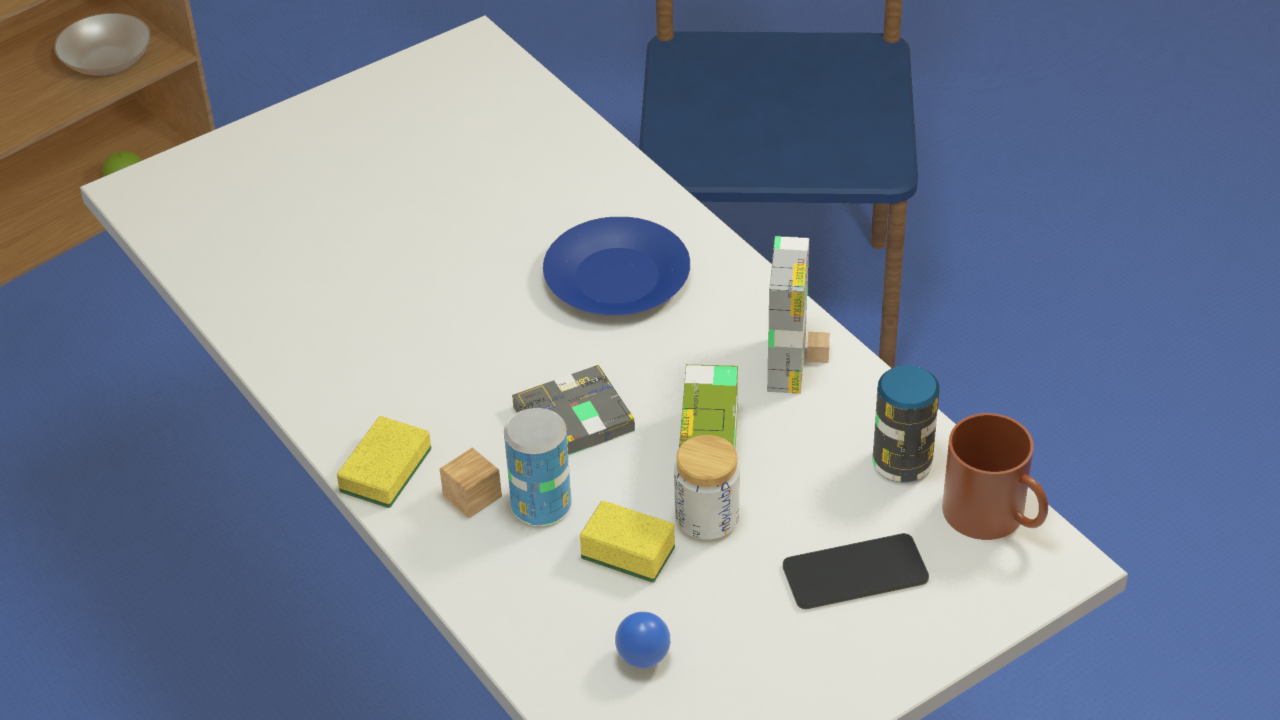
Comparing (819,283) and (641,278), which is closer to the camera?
(641,278)

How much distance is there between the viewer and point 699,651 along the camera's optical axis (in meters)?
2.262

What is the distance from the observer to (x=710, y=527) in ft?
7.706

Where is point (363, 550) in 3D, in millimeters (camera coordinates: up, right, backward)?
(-304, -442, -3541)

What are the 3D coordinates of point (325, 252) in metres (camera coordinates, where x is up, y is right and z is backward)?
(0.132, -0.386, -2.720)

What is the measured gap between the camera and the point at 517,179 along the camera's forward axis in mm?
2811

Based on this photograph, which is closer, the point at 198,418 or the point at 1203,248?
the point at 198,418

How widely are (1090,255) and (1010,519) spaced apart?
68.60 inches

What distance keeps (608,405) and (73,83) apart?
189.4 centimetres

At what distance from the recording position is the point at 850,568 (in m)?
2.325

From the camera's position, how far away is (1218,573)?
11.350 feet

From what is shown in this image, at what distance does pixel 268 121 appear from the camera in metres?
2.910

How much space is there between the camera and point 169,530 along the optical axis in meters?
3.582

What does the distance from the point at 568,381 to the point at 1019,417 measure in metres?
1.398

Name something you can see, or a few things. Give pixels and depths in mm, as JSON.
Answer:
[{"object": "box", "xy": [581, 407], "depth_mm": 2485}, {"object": "jar", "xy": [707, 487], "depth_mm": 2311}]

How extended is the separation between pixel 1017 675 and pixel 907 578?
1083 mm

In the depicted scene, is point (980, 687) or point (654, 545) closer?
point (654, 545)

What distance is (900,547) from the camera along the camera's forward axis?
2.344 m
